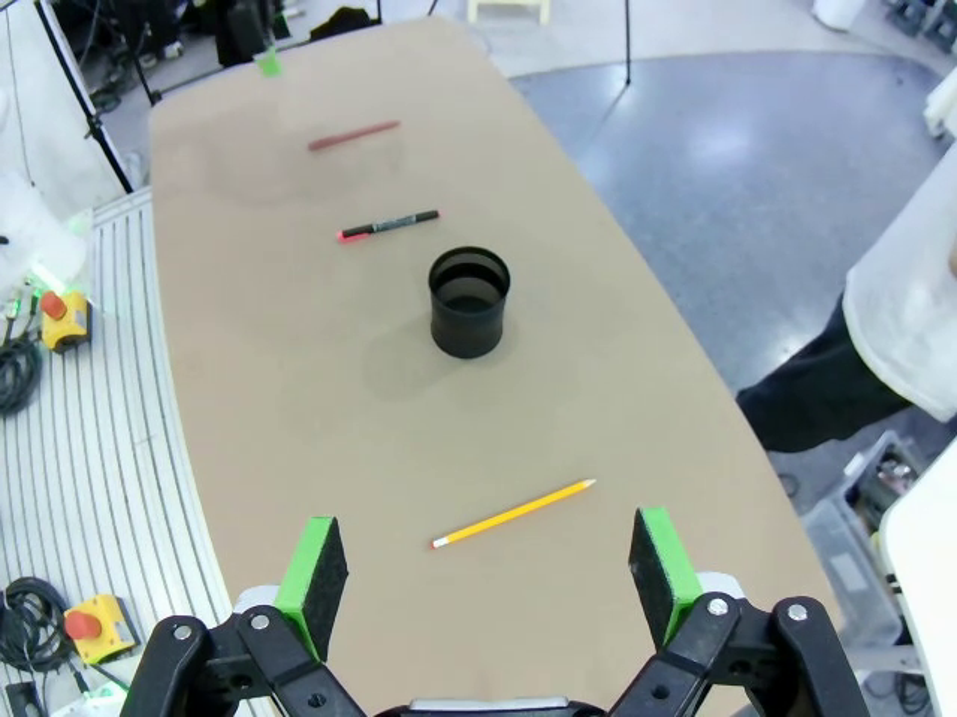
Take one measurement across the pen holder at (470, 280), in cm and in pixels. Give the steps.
Physical span ≈ 12.0 cm
Edge pixels: (468, 247), (468, 357)
Apparent span = 357 - 247 = 110 px
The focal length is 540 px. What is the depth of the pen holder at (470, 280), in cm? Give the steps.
Distance from the camera = focal length · physical span / apparent span = 540 · 12.0 / 110 = 58.9 cm
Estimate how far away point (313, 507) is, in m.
0.529
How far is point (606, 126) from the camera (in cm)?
217.9
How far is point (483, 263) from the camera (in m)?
0.563
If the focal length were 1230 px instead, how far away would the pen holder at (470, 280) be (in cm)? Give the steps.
Distance from the camera = focal length · physical span / apparent span = 1230 · 12.0 / 110 = 134.2 cm
